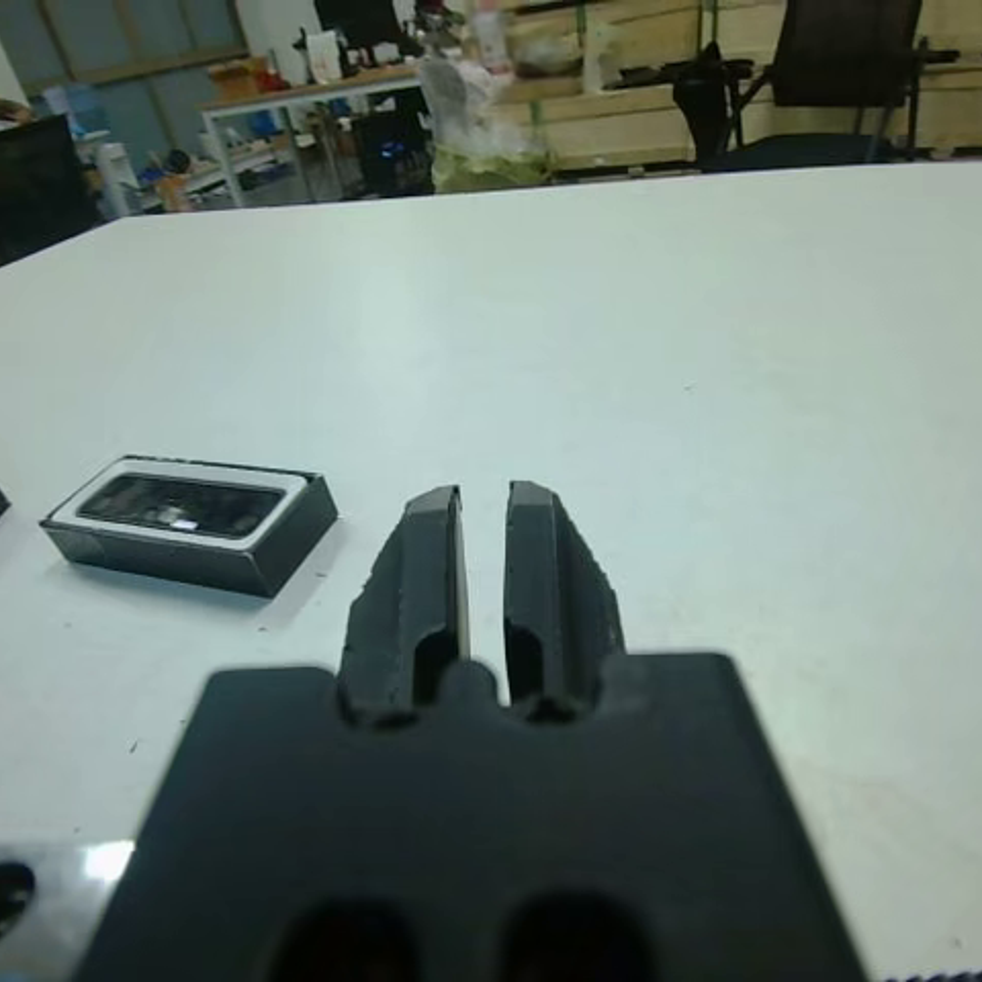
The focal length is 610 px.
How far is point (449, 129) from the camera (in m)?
2.499
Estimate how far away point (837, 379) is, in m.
0.278
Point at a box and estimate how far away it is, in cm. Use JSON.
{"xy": [230, 526], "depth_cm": 22.0}
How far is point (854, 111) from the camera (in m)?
2.031
